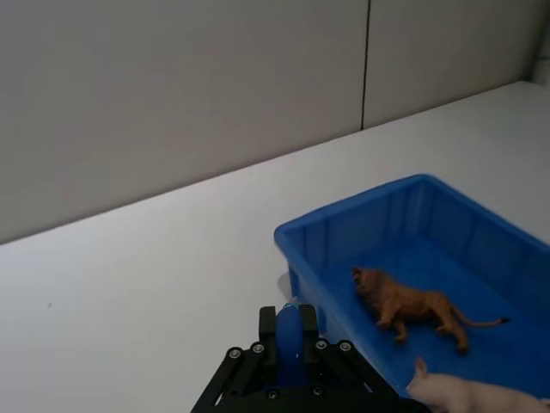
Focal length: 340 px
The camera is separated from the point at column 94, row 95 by 385 mm.
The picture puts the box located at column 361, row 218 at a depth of 323 mm.
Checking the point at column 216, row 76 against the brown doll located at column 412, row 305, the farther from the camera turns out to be the point at column 216, row 76.
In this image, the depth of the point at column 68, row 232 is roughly 412 mm.
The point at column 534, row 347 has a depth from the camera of 259 mm.
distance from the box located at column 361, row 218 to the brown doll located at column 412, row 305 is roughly 90 mm
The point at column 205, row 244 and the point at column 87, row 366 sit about 158 mm from each other.
